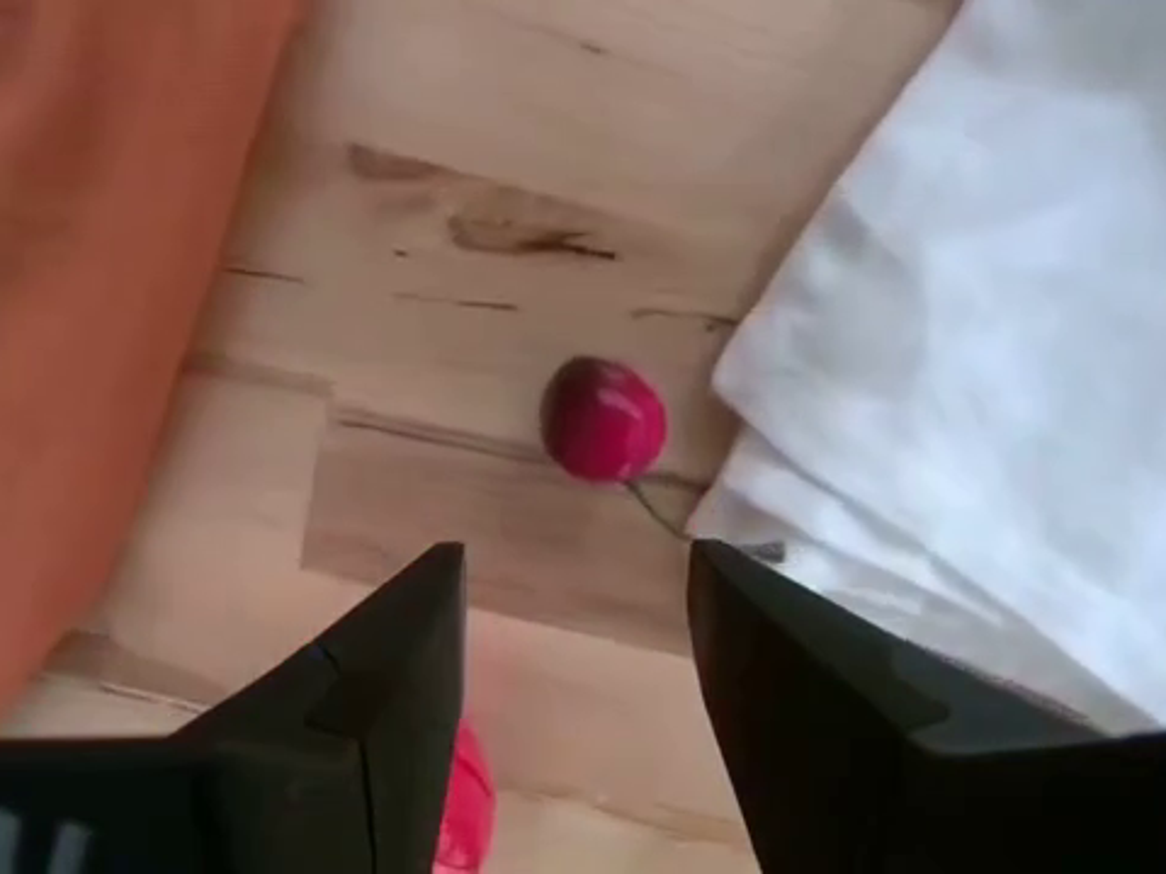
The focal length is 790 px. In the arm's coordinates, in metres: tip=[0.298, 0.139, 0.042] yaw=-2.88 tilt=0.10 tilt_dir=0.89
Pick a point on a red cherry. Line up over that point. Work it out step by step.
Red cherry: pixel (603, 411)
Going straight down, the gripper lands at: (590, 468)
Error right in the picture ≈ 0.002 m
Error up in the picture ≈ 0.011 m
Picture right, in the arm's axes = (cos(yaw), sin(yaw)) = (cos(-2.88), sin(-2.88)) = (-0.966, -0.259)
Picture up, in the arm's axes = (-sin(yaw), cos(yaw)) = (0.259, -0.966)
Move = error right · picture right + error up · picture up = 0.002 · (-0.966, -0.259) + 0.011 · (0.259, -0.966) = (0.001, -0.011) m
Target = tip + move = (0.298, 0.139) + (0.001, -0.011) = (0.299, 0.128) m
Length of the move = √(0.001² + (-0.011)²) = 0.011 m
Lined up already (within 0.02 m)? 0.011 < 0.02, so yes
